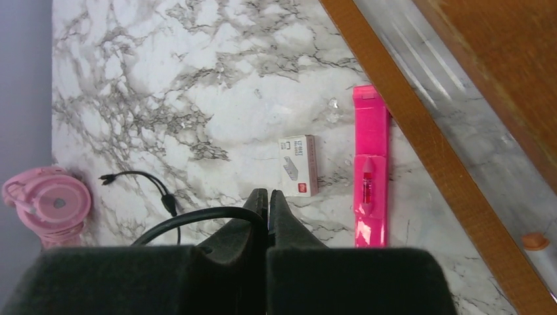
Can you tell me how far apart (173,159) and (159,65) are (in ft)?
0.429

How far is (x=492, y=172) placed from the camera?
0.596 feet

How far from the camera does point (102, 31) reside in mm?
473

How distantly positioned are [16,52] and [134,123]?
405 millimetres

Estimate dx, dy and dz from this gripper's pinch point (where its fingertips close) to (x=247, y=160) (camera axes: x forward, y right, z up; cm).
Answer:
(16.3, -3.1, 1.8)

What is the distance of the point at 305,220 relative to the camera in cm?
27.6

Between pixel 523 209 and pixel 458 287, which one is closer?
pixel 523 209

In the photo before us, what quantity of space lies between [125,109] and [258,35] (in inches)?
10.90

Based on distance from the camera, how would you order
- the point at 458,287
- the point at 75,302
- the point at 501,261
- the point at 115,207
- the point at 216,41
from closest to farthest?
the point at 75,302 < the point at 501,261 < the point at 458,287 < the point at 216,41 < the point at 115,207

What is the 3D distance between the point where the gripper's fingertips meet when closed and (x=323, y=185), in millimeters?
122

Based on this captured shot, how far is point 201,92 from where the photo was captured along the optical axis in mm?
345

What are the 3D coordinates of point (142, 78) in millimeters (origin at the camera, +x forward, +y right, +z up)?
(415, -201, 119)

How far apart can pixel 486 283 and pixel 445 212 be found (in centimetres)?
5.4

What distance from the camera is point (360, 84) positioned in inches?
9.27

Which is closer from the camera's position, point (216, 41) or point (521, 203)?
point (521, 203)

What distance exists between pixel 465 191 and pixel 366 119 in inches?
3.33

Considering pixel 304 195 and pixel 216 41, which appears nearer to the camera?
pixel 304 195

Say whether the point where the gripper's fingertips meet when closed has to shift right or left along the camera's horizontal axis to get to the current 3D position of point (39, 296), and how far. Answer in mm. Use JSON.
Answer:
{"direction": "left", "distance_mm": 21}

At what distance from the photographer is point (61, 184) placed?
498 millimetres

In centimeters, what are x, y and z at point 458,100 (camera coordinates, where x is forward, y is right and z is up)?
(19.3, 12.2, 4.0)

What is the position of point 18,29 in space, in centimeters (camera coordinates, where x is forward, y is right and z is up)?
(58.8, -54.4, 27.0)

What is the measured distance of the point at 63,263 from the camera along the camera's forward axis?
33 mm

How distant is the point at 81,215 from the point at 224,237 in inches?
22.07

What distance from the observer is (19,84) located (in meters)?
0.610

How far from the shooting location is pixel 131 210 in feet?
1.518

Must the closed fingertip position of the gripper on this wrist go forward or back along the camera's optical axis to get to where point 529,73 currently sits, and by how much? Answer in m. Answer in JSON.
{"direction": "back", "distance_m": 0.090}

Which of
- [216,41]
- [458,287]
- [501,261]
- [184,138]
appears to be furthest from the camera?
[184,138]
